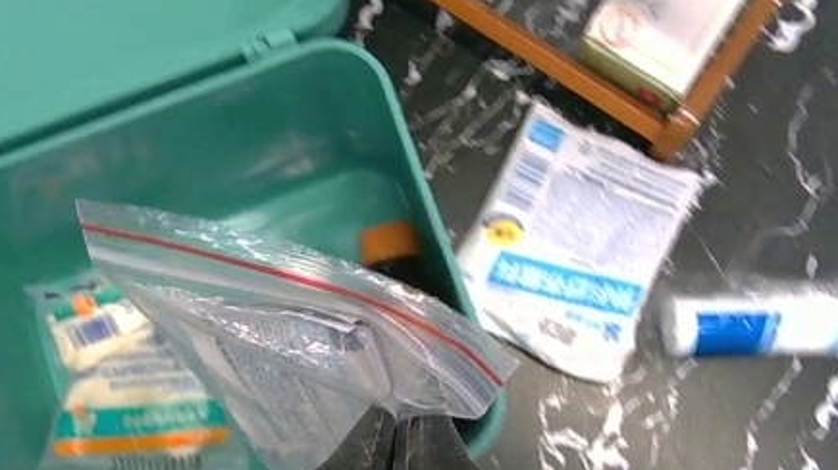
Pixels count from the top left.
* **required jaw opening for the white packet at (582, 216):** 8.8 centimeters
